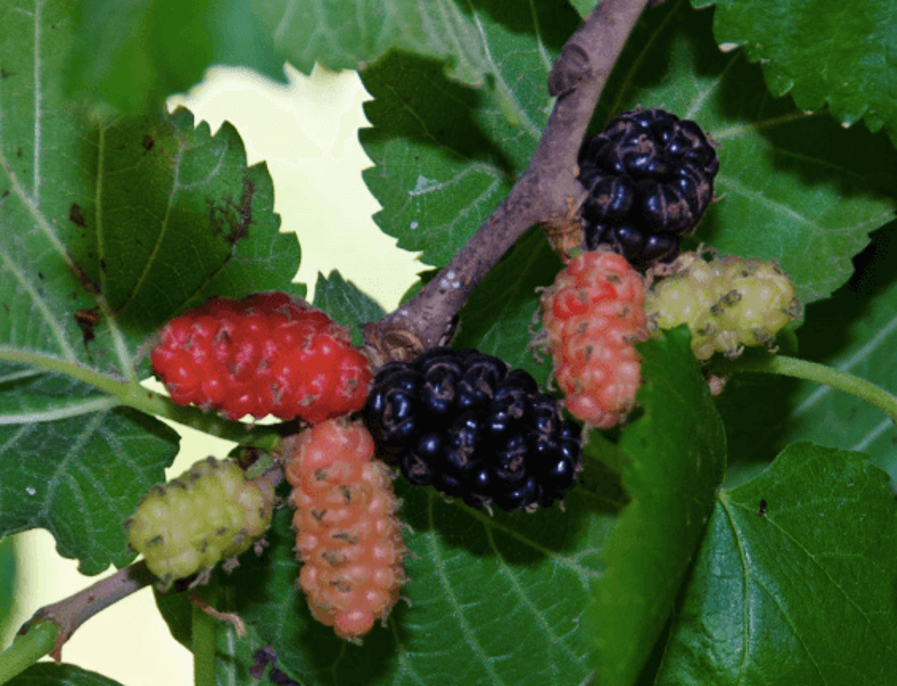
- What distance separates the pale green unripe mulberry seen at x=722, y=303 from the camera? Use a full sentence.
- The pale green unripe mulberry seen at x=722, y=303 has a depth from the camera of 0.172 meters.
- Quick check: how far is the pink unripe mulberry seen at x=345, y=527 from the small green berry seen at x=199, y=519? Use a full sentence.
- In the real scene, the pink unripe mulberry seen at x=345, y=527 and the small green berry seen at x=199, y=519 are separated by 0.015 meters, point to point.
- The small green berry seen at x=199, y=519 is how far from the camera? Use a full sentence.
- Along the camera's viewing axis, the small green berry seen at x=199, y=519 is 0.164 meters out.
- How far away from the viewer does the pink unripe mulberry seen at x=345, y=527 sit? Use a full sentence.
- The camera sees the pink unripe mulberry seen at x=345, y=527 at a depth of 0.167 meters.
